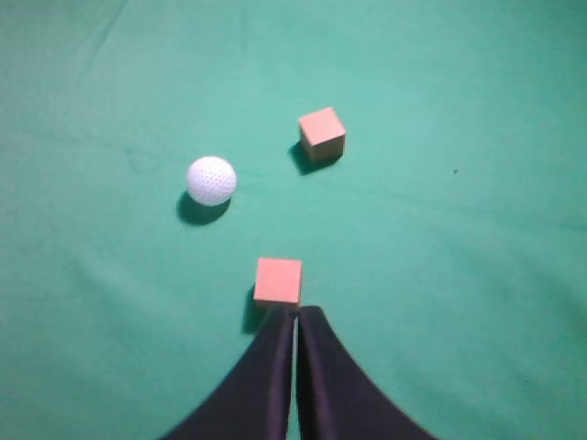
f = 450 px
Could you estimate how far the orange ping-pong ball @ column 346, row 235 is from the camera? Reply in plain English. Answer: I can't spot any orange ping-pong ball.
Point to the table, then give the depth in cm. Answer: column 477, row 274, 33.8 centimetres
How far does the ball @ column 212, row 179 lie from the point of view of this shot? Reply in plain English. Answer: About 34.4 centimetres from the camera.
